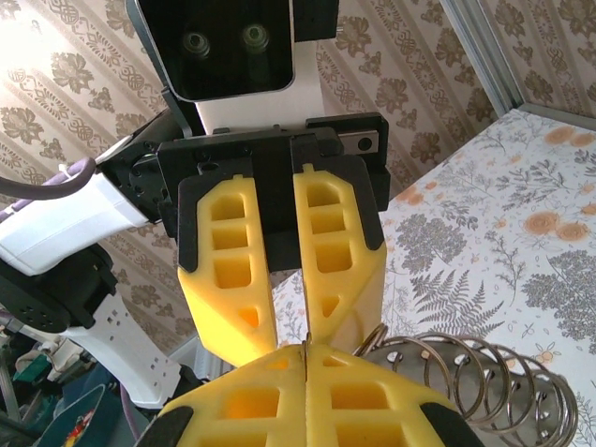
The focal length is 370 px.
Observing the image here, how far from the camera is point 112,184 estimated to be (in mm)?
258

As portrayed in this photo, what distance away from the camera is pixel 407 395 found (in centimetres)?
6.5

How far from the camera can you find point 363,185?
126 millimetres

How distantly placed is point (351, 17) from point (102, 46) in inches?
17.21

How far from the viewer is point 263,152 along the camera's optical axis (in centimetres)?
14.4

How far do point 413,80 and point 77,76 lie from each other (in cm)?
61.9

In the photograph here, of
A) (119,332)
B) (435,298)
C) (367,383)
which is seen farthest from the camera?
(435,298)

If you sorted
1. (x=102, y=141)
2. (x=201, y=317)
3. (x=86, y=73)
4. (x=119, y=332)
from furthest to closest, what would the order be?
(x=102, y=141) > (x=86, y=73) > (x=119, y=332) > (x=201, y=317)

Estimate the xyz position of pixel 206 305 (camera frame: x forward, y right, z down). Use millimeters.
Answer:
(103, -26, 23)

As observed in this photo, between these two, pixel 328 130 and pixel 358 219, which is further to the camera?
pixel 328 130

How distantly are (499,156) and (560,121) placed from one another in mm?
106

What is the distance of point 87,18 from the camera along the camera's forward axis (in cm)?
60.3

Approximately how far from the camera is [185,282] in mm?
107

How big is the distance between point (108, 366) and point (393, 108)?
65.4 centimetres

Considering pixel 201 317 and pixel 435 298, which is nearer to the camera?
pixel 201 317

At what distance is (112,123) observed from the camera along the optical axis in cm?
68.4

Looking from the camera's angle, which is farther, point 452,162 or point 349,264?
point 452,162

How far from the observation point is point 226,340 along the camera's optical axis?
4.14 inches

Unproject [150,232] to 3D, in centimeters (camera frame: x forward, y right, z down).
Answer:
(79.4, -32.0, 2.0)

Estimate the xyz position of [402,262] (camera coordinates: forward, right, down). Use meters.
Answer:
(0.600, 0.172, 0.065)

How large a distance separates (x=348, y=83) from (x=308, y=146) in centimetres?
61.5

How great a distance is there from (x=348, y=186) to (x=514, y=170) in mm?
562

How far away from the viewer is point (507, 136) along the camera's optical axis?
64.4 centimetres
